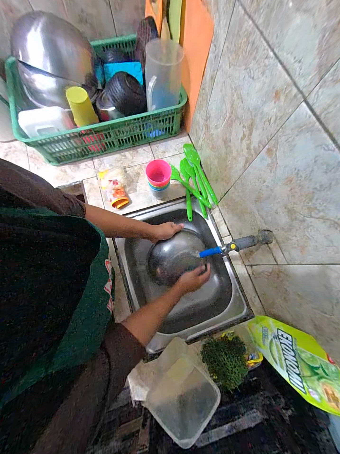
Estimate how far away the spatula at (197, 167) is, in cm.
62.5
